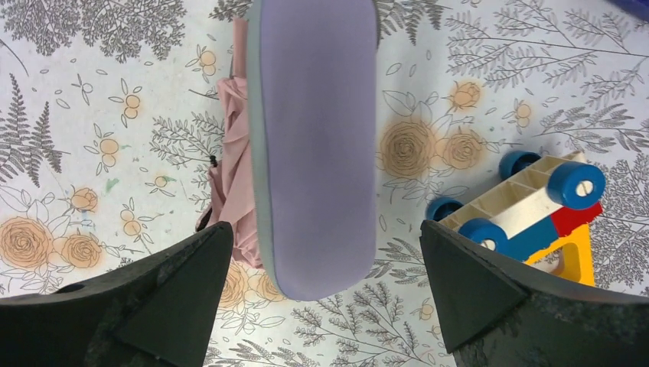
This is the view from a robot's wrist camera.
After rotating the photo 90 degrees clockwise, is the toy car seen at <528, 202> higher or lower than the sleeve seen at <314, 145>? lower
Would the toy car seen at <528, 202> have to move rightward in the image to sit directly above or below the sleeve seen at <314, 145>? no
